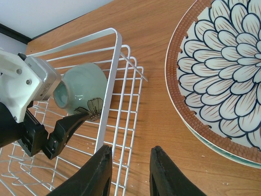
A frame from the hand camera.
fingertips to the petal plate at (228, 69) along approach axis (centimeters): 10.9
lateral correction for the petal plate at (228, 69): right
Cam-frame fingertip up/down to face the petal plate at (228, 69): up
